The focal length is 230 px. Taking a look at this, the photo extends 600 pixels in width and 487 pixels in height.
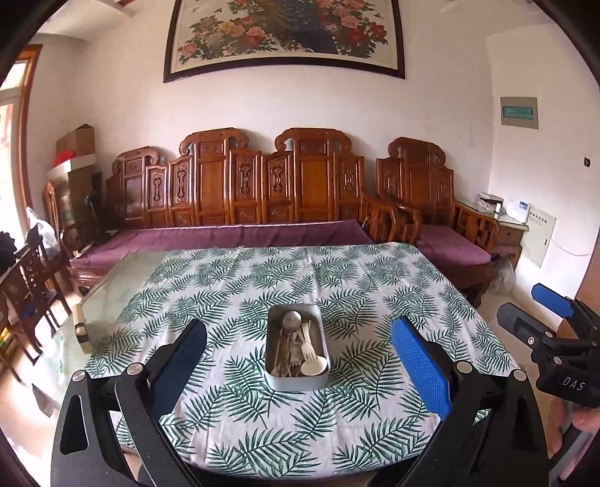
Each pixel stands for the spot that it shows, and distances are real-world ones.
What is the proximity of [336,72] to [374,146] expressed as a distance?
62.6 cm

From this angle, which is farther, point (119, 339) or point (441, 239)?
point (441, 239)

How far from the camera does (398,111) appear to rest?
1.355 m

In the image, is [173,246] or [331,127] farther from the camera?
[331,127]

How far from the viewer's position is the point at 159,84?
45.71 inches

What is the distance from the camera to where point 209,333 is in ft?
1.695

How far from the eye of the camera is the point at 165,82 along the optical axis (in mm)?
1160

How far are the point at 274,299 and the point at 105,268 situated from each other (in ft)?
3.763

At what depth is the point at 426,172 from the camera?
4.882 feet

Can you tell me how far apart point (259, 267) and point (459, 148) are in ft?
6.141

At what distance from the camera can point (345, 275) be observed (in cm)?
76.0

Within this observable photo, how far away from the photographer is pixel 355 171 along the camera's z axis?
58.74 inches

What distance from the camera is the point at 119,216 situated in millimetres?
1472

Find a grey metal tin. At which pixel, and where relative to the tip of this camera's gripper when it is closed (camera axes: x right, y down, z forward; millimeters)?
(298, 379), offset (-2, 187, 237)

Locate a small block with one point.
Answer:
[81,329]

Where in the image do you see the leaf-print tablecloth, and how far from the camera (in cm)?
(337, 285), 71.1 cm

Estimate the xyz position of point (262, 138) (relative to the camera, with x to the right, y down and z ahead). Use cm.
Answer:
(-25.7, -80.7, 143.2)

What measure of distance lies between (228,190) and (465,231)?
5.727 ft

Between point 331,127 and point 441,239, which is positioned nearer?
point 441,239

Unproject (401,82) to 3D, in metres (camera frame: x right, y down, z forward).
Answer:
(0.769, -1.297, 1.250)
